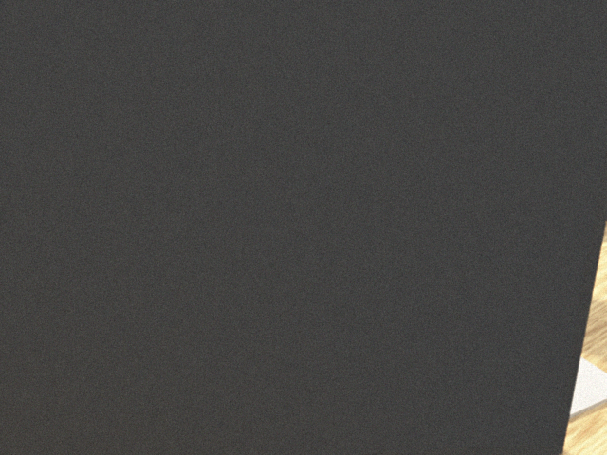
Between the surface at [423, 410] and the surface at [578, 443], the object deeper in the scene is the surface at [578, 443].
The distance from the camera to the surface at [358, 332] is 622 mm.
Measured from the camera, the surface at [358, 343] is 626 mm away.
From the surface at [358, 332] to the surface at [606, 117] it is 204 mm.
